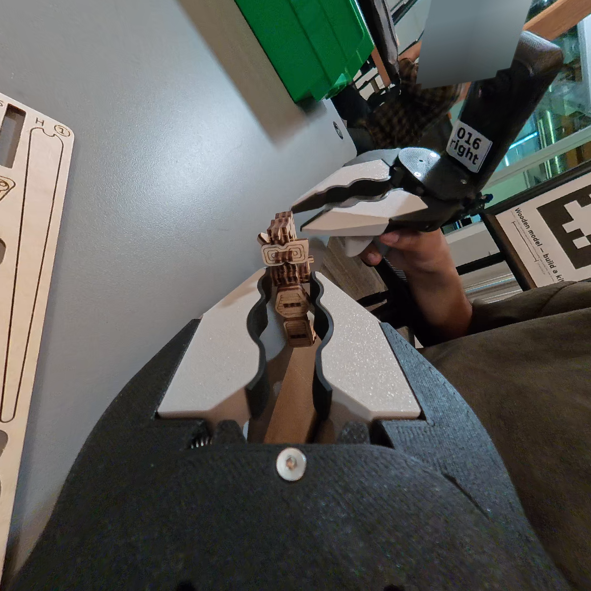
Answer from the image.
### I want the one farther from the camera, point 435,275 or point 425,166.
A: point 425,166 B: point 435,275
B

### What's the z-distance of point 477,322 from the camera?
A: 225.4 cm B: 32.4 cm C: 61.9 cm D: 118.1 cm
B

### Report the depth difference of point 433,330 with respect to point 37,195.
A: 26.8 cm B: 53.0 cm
A

